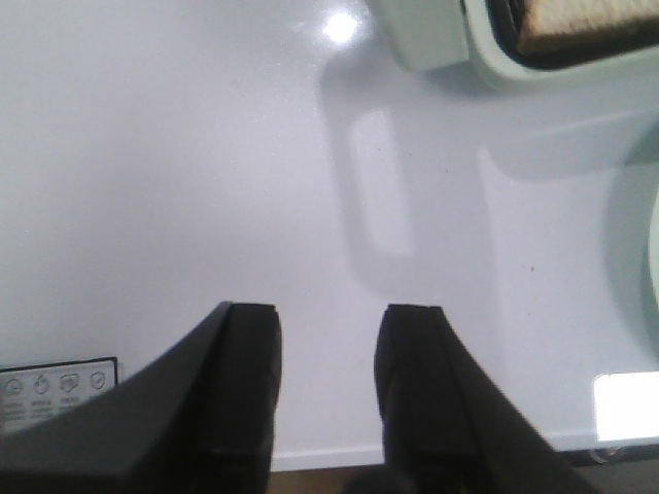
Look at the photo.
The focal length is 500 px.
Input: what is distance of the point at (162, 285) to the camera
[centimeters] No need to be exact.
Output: 33cm
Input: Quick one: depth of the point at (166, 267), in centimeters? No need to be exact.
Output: 33cm
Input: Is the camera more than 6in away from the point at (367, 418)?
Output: Yes
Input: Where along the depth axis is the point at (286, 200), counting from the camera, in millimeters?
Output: 328mm
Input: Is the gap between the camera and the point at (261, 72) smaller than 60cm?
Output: Yes
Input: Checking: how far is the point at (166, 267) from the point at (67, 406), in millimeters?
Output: 109mm
